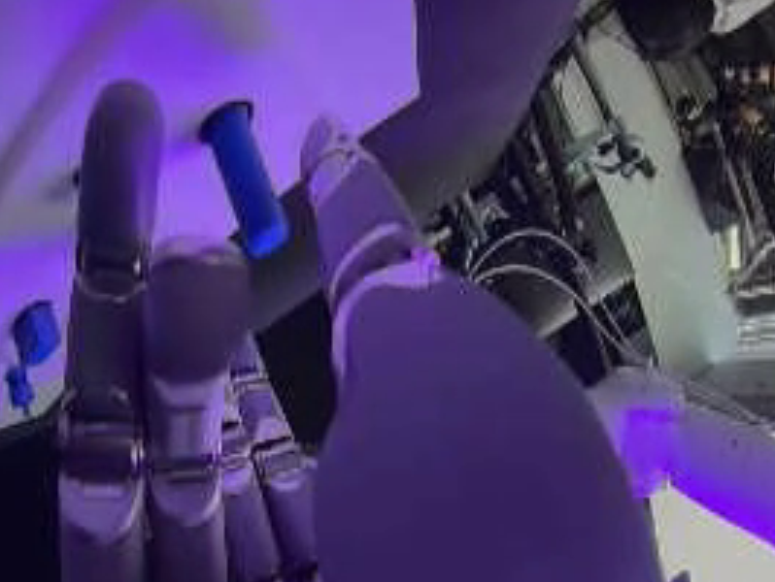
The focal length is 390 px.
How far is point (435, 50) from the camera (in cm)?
17.9
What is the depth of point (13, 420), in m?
0.261
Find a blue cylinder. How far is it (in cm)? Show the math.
Location: (225, 132)
Edge pixels: (221, 105), (268, 252)
Apparent span = sqrt((268 - 221)^2 + (252 - 105)^2) = 154 px
Physical span: about 4.8 cm
Depth = focal length * physical span / apparent span = 390 * 4.8 / 154 = 12.2 cm
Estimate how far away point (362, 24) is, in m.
0.133
